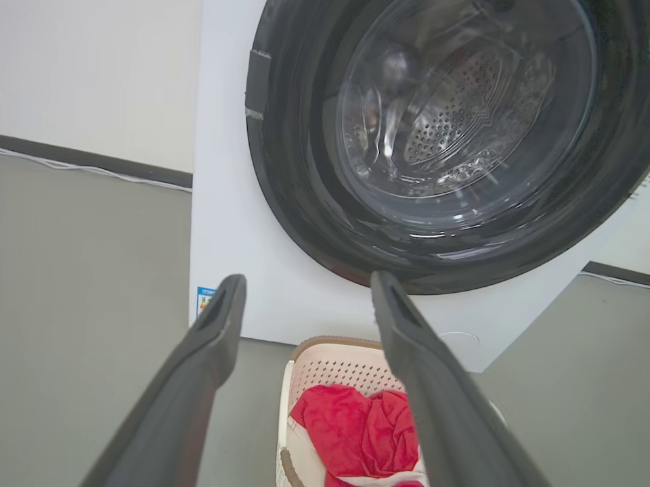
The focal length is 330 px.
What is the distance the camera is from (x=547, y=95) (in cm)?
41.6

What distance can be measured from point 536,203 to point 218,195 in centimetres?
45.9

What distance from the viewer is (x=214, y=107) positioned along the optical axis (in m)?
0.414

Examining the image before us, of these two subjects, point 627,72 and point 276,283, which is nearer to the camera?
point 627,72

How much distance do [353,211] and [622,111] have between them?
334mm

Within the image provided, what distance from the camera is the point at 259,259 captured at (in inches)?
21.18

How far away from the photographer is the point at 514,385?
32.42 inches

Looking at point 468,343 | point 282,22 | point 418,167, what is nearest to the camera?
point 282,22

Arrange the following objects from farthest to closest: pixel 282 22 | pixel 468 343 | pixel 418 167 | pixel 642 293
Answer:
1. pixel 642 293
2. pixel 468 343
3. pixel 418 167
4. pixel 282 22

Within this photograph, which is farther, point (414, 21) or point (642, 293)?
point (642, 293)

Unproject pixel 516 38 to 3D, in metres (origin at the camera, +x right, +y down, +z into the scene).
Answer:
(0.211, -0.227, 0.373)

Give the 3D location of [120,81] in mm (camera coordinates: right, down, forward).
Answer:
(-577, -458, 917)

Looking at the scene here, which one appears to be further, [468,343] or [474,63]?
[468,343]

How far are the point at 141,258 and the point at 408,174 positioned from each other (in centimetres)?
66.3

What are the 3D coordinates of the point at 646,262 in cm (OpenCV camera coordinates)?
(146.3, 8.7, 149.2)

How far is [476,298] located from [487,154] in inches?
9.53

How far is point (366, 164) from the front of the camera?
0.465 m

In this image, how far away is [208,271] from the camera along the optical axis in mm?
560

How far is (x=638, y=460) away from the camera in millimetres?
762

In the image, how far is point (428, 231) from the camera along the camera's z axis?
0.510 m

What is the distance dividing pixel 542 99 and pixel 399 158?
0.187 meters

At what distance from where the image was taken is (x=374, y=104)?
427 millimetres

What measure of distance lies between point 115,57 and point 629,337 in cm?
195.4
